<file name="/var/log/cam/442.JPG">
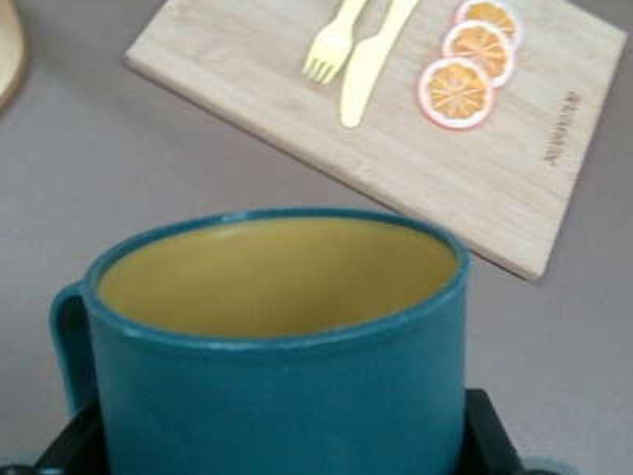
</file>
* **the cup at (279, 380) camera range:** 3.9 inches
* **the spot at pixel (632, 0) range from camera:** 21.0 inches
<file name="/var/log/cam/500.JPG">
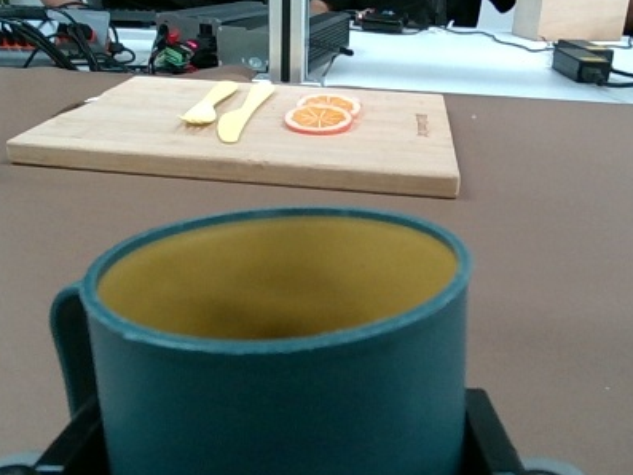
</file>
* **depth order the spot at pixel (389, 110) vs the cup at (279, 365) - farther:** The spot at pixel (389, 110)
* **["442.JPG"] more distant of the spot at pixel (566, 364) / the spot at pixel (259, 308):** The spot at pixel (566, 364)
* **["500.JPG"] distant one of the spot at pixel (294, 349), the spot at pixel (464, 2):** The spot at pixel (464, 2)
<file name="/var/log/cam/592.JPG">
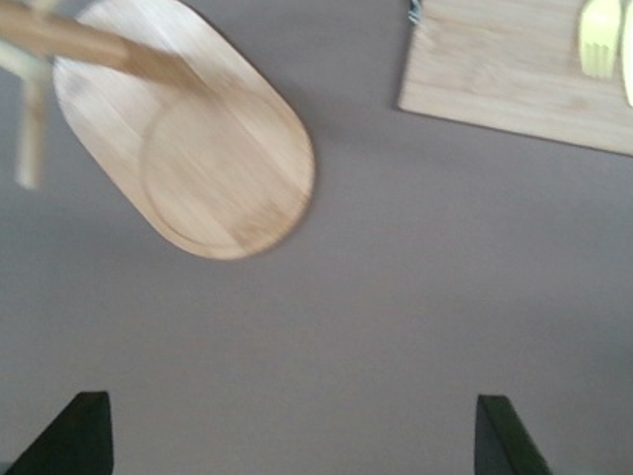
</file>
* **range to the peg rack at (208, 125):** 17.8 inches
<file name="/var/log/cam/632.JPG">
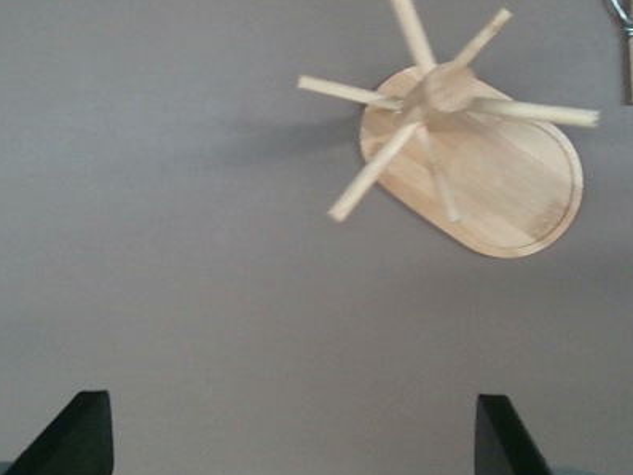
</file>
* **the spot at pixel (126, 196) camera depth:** 23.5 inches
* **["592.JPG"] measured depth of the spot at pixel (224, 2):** 17.5 inches
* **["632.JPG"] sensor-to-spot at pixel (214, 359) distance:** 24.2 inches
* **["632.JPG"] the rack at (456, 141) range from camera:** 22.2 inches
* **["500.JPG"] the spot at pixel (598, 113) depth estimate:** 25.0 inches
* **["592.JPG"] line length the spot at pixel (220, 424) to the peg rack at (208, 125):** 9.3 inches
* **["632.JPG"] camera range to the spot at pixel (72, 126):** 23.3 inches
